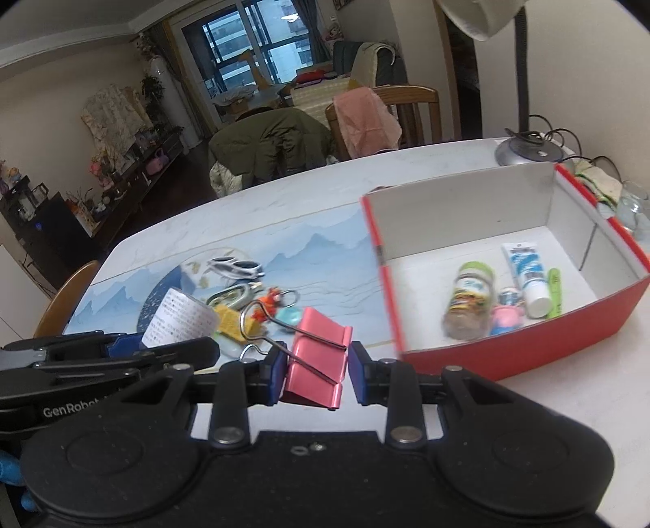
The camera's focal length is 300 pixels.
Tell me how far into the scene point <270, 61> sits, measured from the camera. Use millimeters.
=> Close to 3901 millimeters.
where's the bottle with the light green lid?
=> In the red and white box
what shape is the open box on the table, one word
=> Rectangular
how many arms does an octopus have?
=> An octopus has eight arms.
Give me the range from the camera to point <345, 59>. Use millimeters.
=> 2755 millimeters.
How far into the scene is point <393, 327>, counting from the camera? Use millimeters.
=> 218 millimeters or so.
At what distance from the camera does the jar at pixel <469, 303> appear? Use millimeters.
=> The depth is 281 millimeters.
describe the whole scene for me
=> A black gripper is holding a binder clip over a white table in a home. On the table are a pile of small items, including scissors, and an open box with a few containers in it. Behind the table are chairs with clothes draped over them and a glass door.
